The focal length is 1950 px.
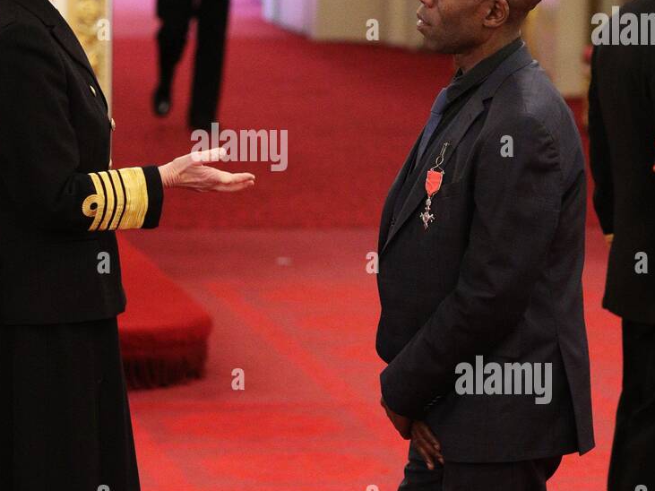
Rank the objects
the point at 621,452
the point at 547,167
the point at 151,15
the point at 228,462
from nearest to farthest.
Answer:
1. the point at 547,167
2. the point at 621,452
3. the point at 228,462
4. the point at 151,15

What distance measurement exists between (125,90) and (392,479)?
24.9 ft

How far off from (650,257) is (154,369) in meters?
2.59

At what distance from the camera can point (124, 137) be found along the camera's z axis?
10.5 meters

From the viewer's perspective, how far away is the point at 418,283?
3.07m

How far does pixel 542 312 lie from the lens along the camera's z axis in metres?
3.05

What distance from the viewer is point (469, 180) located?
3.00 meters

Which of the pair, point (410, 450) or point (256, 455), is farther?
point (256, 455)

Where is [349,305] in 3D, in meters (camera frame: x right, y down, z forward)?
(0.08, 0.22, 7.27)

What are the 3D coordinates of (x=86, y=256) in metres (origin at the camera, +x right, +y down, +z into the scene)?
(-0.40, 0.02, 3.21)

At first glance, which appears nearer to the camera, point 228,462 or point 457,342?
point 457,342

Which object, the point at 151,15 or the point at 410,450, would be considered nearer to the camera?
the point at 410,450

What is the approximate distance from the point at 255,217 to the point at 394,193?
565 centimetres

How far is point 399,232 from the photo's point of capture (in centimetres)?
312

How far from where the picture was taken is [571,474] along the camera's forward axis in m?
5.28

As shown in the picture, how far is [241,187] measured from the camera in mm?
3286

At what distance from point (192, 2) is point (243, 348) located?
466cm

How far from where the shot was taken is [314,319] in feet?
23.1

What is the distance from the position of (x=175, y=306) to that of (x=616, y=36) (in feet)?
9.17

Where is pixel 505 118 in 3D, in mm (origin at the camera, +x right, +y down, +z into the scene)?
(271, -193, 2980)

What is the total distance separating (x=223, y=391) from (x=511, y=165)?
328 cm

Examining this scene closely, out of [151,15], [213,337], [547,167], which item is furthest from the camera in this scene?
[151,15]

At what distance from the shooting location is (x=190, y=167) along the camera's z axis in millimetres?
3204
